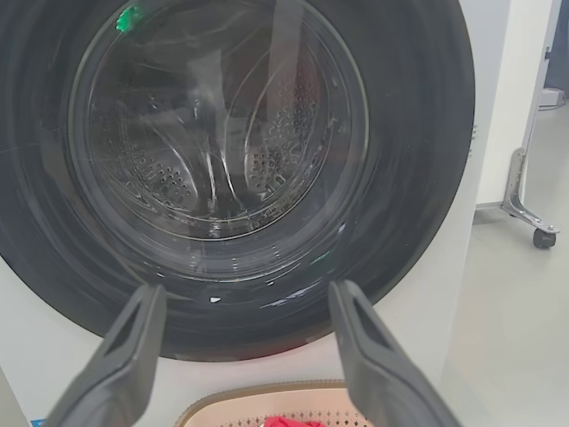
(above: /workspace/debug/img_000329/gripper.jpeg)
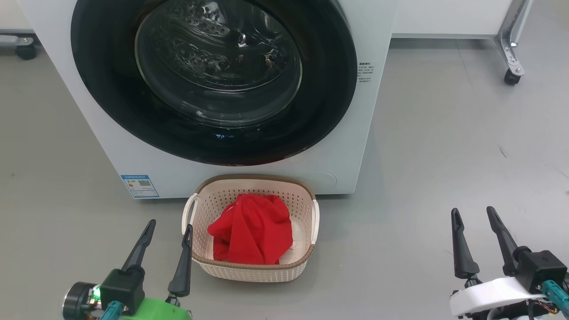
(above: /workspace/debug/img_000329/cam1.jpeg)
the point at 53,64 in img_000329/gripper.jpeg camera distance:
0.365 meters
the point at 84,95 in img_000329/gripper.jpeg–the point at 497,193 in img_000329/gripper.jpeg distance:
1.222 meters
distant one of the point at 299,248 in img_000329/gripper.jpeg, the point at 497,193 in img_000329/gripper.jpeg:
the point at 497,193 in img_000329/gripper.jpeg
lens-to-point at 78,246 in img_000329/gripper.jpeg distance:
0.405 meters
